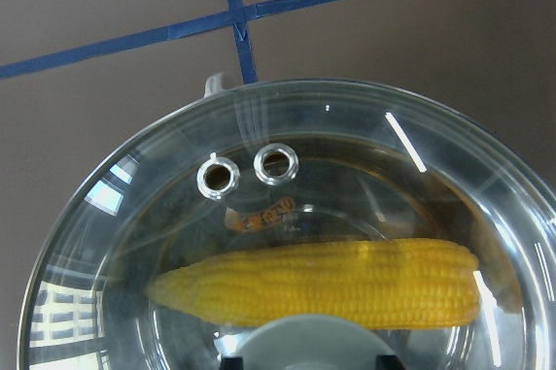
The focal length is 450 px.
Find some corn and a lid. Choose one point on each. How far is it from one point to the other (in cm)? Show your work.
Corn: pixel (322, 283), depth ≈ 22.8 cm
Lid: pixel (109, 273), depth ≈ 21.1 cm
Offset across the image ≈ 10.2 cm
Depth offset = 22.8 − 21.1 = 1.7 cm
Total distance = √(offset across the image² + depth offset²) = √(10.2² + 1.7²) = 10.3 cm
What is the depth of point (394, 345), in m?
0.279
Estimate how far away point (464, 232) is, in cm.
22.4
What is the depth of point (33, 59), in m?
0.319
